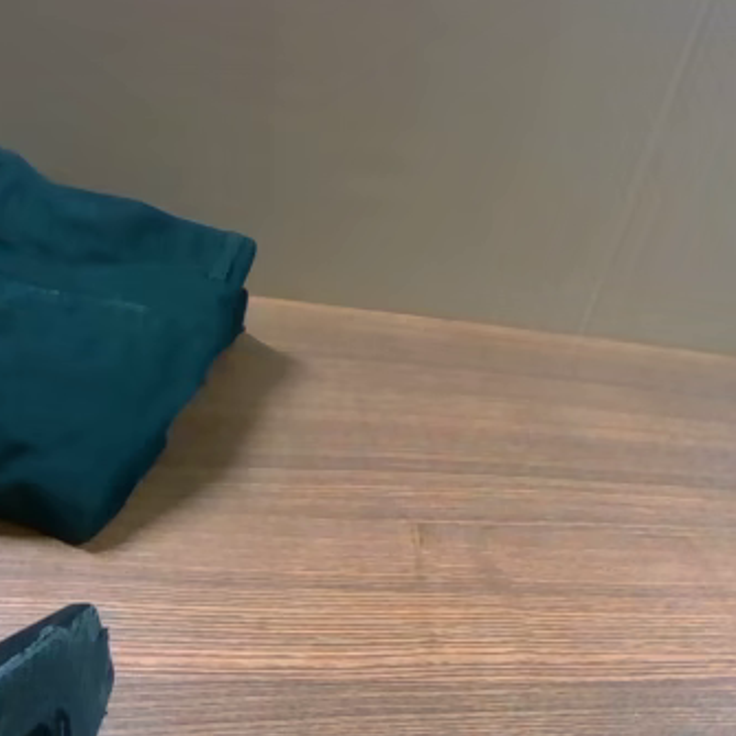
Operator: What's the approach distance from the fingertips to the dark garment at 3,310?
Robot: 10.5 in
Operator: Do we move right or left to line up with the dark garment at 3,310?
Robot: Left
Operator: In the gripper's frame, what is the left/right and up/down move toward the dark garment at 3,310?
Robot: Left 9.1 in / down 2.0 in
